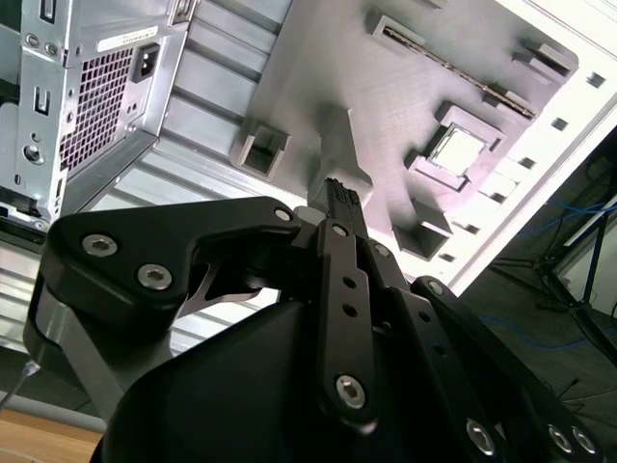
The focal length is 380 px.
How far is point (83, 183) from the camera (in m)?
0.237
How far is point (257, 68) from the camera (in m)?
0.308
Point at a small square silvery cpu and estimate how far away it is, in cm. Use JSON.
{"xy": [459, 149], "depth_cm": 31.9}
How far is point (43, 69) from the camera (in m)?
0.148
